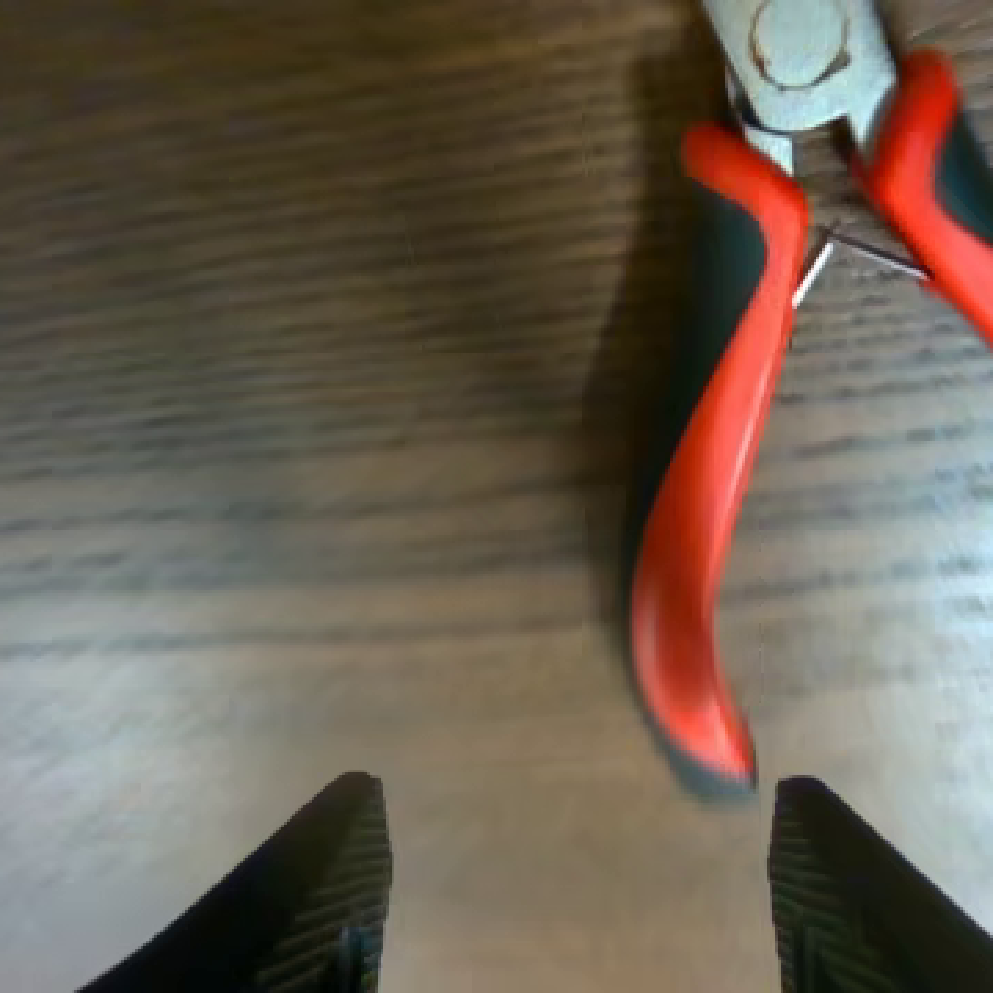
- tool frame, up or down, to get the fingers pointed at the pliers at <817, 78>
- up
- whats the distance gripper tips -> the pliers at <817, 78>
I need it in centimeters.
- 7.5 centimeters
